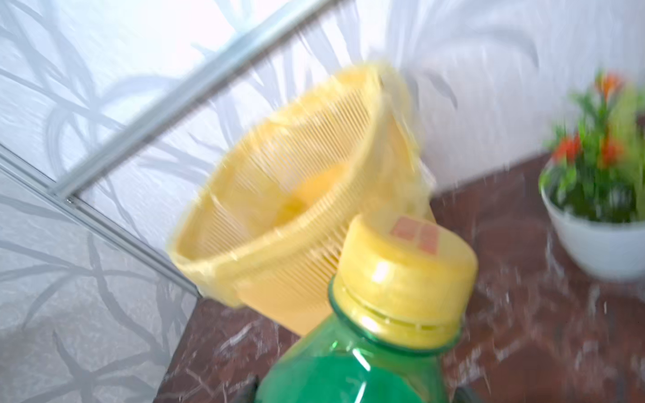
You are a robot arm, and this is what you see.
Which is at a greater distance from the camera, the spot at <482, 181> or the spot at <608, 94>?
the spot at <482, 181>

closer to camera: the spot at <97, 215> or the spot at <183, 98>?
the spot at <183, 98>

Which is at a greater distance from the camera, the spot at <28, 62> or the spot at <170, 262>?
the spot at <170, 262>

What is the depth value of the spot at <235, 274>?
approx. 272mm

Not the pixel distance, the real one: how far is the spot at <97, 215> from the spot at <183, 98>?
approx. 446mm

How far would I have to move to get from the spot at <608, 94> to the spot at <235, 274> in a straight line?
approx. 376mm

